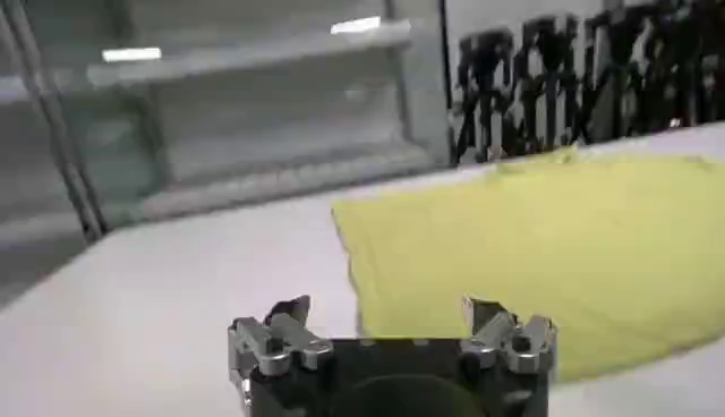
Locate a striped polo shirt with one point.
Striped polo shirt not found.
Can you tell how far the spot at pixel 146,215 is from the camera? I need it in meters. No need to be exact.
1.06 meters.
